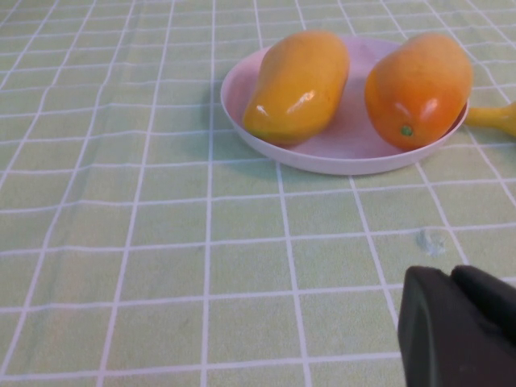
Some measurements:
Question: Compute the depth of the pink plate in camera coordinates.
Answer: 14.0 in

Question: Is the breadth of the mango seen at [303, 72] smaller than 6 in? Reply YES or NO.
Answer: YES

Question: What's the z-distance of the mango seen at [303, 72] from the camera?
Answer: 13.2 in

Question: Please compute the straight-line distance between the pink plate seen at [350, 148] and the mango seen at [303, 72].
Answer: 2.6 in

